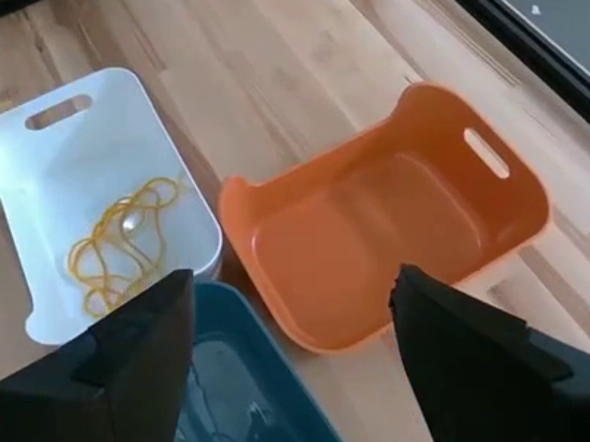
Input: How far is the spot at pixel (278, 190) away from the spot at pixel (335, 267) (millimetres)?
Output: 77 millimetres
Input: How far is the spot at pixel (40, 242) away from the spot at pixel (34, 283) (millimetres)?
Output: 66 millimetres
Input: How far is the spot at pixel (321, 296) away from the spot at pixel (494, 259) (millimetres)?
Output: 128 millimetres
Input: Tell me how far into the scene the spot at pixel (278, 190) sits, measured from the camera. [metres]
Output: 0.383 metres
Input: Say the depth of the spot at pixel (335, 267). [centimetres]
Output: 39.2 centimetres
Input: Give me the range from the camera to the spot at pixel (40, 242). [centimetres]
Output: 38.5 centimetres
